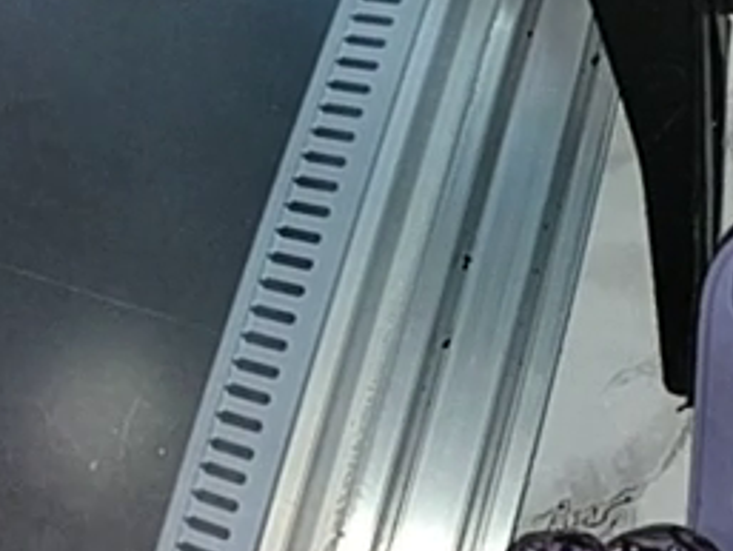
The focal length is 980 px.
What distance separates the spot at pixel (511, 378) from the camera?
0.348 m

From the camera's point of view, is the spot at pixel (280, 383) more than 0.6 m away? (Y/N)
N

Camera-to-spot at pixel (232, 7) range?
0.431 m

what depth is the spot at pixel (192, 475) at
0.370 m

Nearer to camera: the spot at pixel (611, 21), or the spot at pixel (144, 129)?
the spot at pixel (611, 21)

